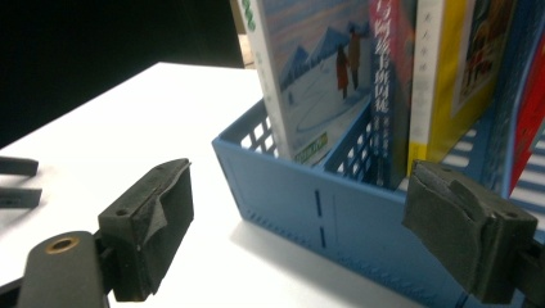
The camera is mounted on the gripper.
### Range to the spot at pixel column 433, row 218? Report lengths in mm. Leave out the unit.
81

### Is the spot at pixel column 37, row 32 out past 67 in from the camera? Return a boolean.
False

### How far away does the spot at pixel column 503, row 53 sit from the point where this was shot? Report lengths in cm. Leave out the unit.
27.4

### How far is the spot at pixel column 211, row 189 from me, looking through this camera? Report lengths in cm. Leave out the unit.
29.3

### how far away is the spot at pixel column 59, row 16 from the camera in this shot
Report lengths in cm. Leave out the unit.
109.8

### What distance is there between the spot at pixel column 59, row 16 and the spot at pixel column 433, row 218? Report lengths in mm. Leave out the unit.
1464

